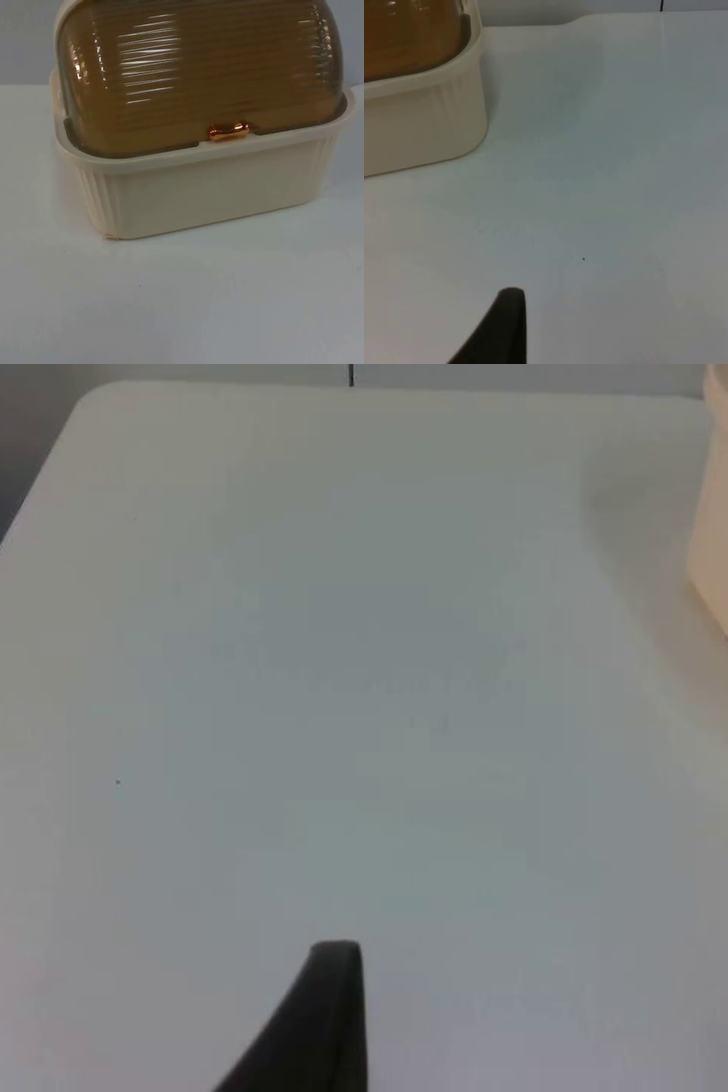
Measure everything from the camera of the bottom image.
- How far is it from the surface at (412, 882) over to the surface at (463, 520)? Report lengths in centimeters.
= 29.5
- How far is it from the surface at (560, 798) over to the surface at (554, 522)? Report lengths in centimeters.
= 24.1
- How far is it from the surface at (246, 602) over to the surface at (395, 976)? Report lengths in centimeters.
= 27.1
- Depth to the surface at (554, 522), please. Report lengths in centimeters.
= 63.7
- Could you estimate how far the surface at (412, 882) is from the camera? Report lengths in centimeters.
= 44.4
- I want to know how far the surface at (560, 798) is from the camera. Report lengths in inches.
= 18.8
